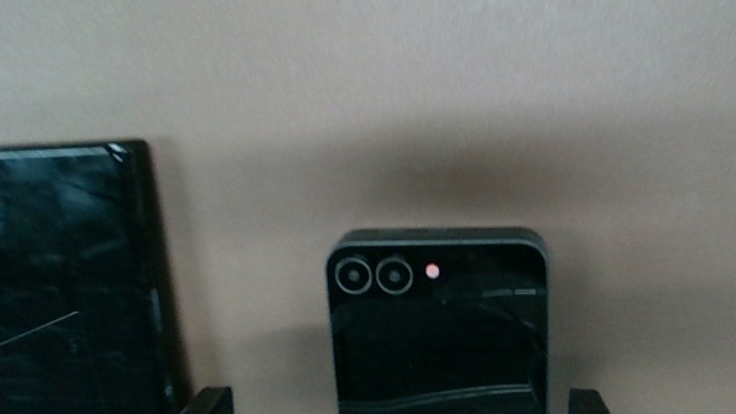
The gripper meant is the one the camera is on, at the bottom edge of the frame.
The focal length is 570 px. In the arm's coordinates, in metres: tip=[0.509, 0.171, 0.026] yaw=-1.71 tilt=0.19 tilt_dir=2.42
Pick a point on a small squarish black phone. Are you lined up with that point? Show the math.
Small squarish black phone: pixel (438, 312)
Going straight down, the gripper lands at: (413, 362)
Error right in the image ≈ 0.009 m
Error up in the image ≈ 0.017 m
Image right, in the arm's axes = (cos(yaw), sin(yaw)) = (cos(-1.71), sin(-1.71)) = (-0.139, -0.990)
Image up, in the arm's axes = (-sin(yaw), cos(yaw)) = (0.990, -0.139)
Move = error right × image right + error up × image up = 0.009 × (-0.139, -0.990) + 0.017 × (0.990, -0.139) = (0.016, -0.011) m
Target = tip + move = (0.509, 0.171) + (0.016, -0.011) = (0.525, 0.160) m
Distance to move = √(0.016² + (-0.011)²) = 0.019 m
Lined up (within 0.02 m)? 0.019 < 0.02, so yes
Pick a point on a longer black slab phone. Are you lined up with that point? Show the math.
Longer black slab phone: pixel (68, 277)
Going straight down, the gripper lands at: (413, 362)
Error right in the image ≈ -0.120 m
Error up in the image ≈ 0.026 m
Image right, in the arm's axes = (cos(yaw), sin(yaw)) = (cos(-1.71), sin(-1.71)) = (-0.139, -0.990)
Image up, in the arm's axes = (-sin(yaw), cos(yaw)) = (0.990, -0.139)
Move = error right × image right + error up × image up = -0.120 × (-0.139, -0.990) + 0.026 × (0.990, -0.139) = (0.042, 0.115) m
Target = tip + move = (0.509, 0.171) + (0.042, 0.115) = (0.551, 0.286) m
Distance to move = √(0.042² + 0.115²) = 0.122 m
Lined up (within 0.02 m)? 0.122 ≥ 0.02, so no
